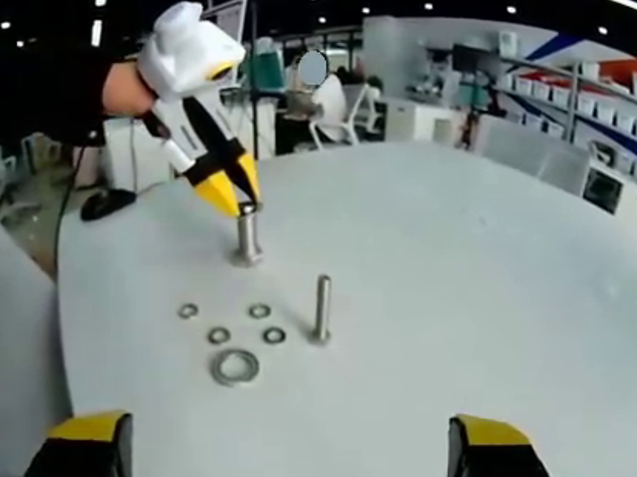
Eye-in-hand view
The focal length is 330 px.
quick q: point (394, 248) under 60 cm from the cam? yep
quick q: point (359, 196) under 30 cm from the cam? nope
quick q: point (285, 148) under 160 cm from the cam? nope
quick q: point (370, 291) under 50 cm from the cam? yep
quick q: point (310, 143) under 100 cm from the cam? nope
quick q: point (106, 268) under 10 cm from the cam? nope
